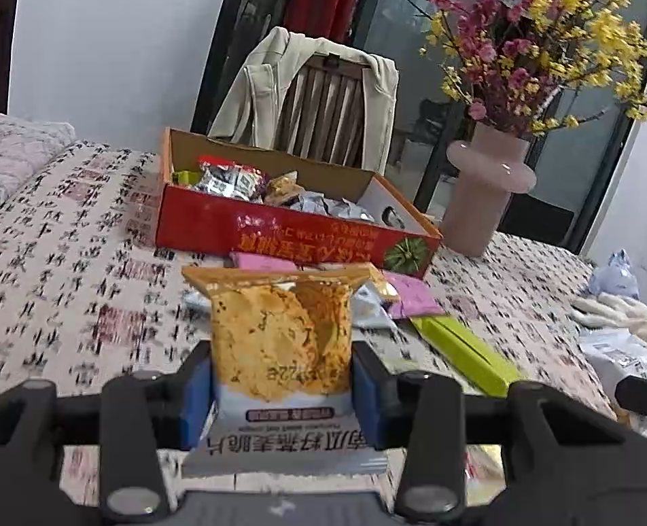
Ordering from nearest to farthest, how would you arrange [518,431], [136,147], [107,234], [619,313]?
[518,431], [107,234], [619,313], [136,147]

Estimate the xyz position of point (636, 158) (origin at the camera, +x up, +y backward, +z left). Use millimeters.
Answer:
(561, -2482, -1817)

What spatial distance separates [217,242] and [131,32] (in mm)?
1551

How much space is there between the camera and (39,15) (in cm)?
148.4

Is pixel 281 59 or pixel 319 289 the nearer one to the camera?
pixel 319 289

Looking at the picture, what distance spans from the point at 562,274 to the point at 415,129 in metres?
1.748

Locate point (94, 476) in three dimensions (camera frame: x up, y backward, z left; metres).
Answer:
(-0.121, -0.245, 0.125)

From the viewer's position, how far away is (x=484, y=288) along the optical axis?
0.668m

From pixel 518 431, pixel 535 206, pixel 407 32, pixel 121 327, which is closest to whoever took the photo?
pixel 518 431

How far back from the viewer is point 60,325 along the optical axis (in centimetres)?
34.1

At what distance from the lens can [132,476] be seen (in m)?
0.065

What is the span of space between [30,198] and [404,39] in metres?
2.141

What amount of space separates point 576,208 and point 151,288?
2760 mm

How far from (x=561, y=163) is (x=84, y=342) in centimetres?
267.1

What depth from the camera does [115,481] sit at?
0.063 metres

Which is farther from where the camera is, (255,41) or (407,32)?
(407,32)

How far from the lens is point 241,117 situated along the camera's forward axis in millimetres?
1338

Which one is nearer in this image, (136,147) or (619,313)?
(619,313)

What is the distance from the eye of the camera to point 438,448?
76 millimetres

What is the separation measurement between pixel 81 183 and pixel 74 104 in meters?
1.410

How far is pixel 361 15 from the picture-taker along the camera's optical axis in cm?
191.2

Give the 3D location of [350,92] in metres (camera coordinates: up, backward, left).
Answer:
(0.503, -1.442, -0.084)

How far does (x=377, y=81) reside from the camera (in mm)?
1426
